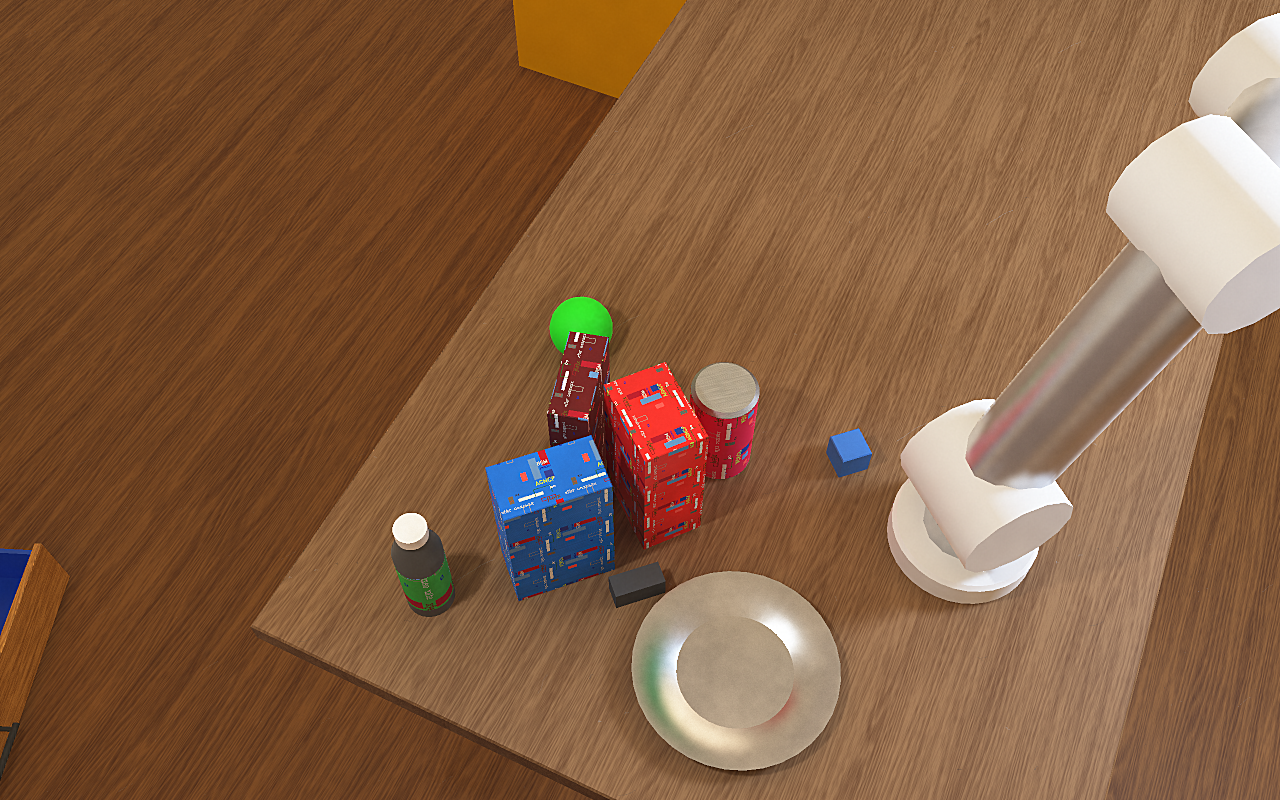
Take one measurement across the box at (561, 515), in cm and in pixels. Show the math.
Actual span ≈ 10.4 cm
Edge pixels: (498, 535), (612, 500)
Apparent span = √((612 - 498)² + (535 - 500)²) = 119 px
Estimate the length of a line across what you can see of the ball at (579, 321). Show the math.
Actual span ≈ 6.5 cm
Edge pixels: (550, 329), (609, 315)
Apparent span = √((609 - 550)² + (329 - 315)²) = 61 px
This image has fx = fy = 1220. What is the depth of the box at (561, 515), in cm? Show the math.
Depth = focal length × actual span / apparent span = 1220 × 10.4 / 119 = 106.6 cm
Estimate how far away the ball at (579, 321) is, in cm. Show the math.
Depth = focal length × actual span / apparent span = 1220 × 6.5 / 61 = 130.0 cm
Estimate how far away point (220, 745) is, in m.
2.011
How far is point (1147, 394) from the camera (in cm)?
131.3
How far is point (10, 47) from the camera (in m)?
2.965
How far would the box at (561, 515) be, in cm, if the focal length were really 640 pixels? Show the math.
Depth = focal length × actual span / apparent span = 640 × 10.4 / 119 = 55.9 cm
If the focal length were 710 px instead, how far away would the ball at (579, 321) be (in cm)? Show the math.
Depth = focal length × actual span / apparent span = 710 × 6.5 / 61 = 75.7 cm
